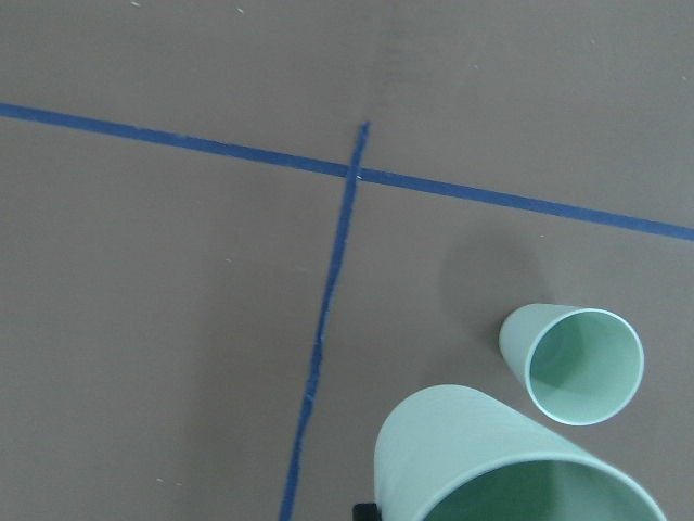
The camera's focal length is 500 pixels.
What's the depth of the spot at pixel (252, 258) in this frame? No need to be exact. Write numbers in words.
Fifteen inches.
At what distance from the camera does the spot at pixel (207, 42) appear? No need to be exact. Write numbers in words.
Fourteen inches.
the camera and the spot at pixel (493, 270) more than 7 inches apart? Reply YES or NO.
YES.
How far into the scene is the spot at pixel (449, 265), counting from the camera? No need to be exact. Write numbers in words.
Fifteen inches.
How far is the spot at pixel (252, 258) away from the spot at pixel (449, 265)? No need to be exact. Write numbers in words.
Six inches.
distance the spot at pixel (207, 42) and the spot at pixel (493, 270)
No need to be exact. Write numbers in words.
Eleven inches.
